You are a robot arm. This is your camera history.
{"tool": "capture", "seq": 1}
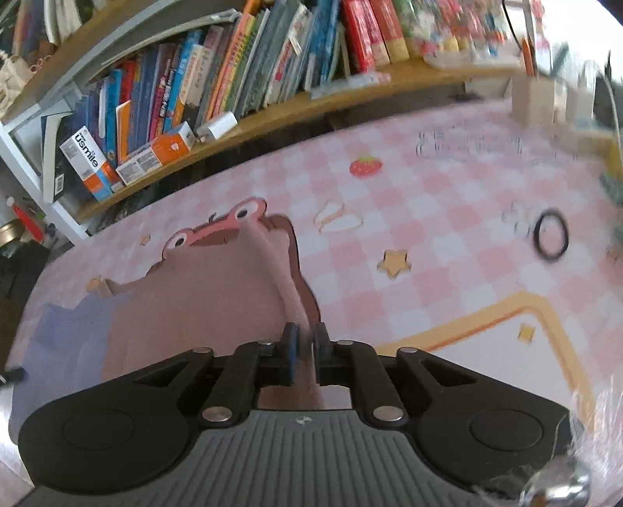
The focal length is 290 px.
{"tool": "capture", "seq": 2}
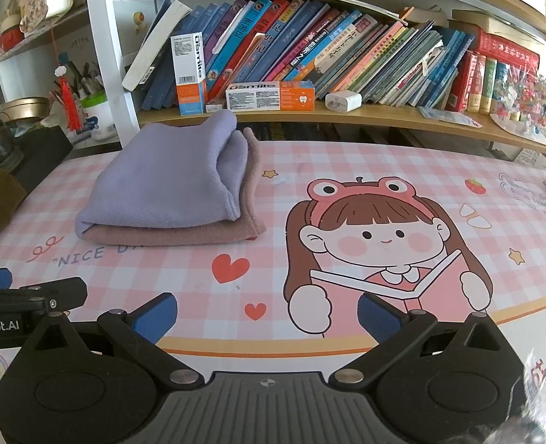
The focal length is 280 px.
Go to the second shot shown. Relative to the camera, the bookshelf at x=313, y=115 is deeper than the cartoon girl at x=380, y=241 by 0.166 m.
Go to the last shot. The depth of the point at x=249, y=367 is 0.173 m.
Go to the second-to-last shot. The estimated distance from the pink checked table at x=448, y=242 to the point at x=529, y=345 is 0.101 m.
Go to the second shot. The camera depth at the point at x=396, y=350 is 0.061 m.
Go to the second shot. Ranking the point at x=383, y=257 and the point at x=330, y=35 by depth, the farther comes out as the point at x=330, y=35.
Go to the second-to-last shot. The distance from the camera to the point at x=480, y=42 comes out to 0.306 m.
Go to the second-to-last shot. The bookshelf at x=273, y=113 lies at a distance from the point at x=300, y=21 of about 0.160 m.
